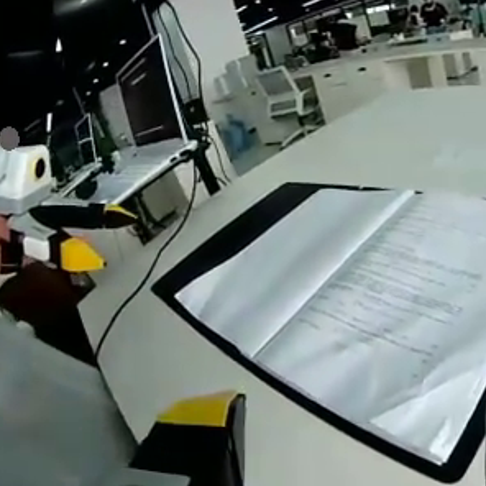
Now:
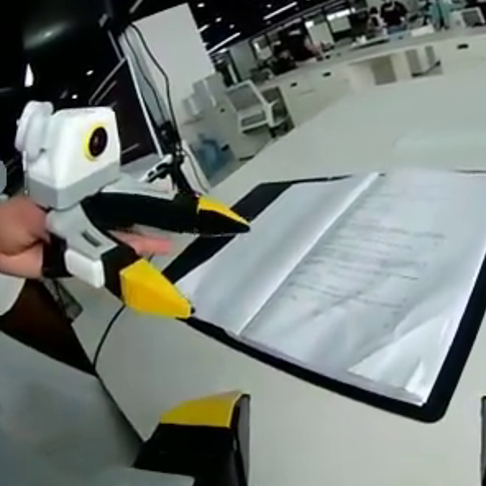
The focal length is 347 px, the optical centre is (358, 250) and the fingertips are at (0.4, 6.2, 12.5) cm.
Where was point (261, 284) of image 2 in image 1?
[281, 304]
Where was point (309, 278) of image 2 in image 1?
[333, 305]
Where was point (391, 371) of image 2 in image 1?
[415, 429]
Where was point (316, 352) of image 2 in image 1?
[336, 392]
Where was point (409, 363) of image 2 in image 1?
[435, 422]
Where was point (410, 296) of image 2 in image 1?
[441, 344]
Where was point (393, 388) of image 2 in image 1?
[415, 447]
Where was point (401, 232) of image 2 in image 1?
[436, 265]
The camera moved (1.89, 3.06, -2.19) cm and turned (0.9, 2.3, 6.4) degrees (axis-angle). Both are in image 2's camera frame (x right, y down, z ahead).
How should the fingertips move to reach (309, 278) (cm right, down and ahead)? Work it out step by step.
In image 1: (333, 305)
Lens distortion: small
Without the rotation = (333, 305) rotated by (-0.9, -2.3, -6.4) degrees = (326, 314)
Disparity in y = 314 − 278 = 36 px
Pixels from centre = 314 − 250 = 64 px
Depth = (focal length × move down − pixels from centre × move ahead) ÷ disparity = (347 × 3.06 − 64 × (-2.19)) ÷ 36 = (1061.82 − (-140.16)) ÷ 36 = 1201.98 ÷ 36 = 33.4 cm
Right of the camera = (x − centre x) × depth ÷ focal length = (309 − 358) × 33.4 ÷ 347 = -4.7 cm
Down from the camera = (y − centre y) × depth ÷ focal length = (278 − 250) × 33.4 ÷ 347 = 2.7 cm
From the fingertips = (right, down, depth) − fingertips = (-4.7, 2.7, 33.4) − (0.4, 6.2, 12.5) = (-5.1, -3.5, 20.9) cm
If I closed now, would that point be between the fingertips? no
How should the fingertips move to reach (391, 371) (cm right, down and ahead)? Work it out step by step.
In image 1: (415, 429)
Lens distortion: too large to triangulate
Depth by eye ≈ 21.5 cm
Right of the camera ≈ 2.2 cm
Down from the camera ≈ 7.9 cm
From the fingertips = (right, down, depth) − fingertips = (2.2, 7.9, 21.5) − (0.4, 6.2, 12.5) = (1.8, 1.7, 9.0) cm
If I closed now, would that point be between the fingertips? no
